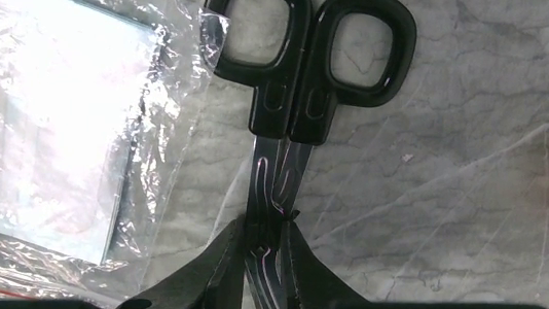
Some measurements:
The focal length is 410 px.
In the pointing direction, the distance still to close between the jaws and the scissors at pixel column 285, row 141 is 1.3 centimetres.
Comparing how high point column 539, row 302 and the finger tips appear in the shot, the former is lower.
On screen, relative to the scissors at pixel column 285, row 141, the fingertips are lower.
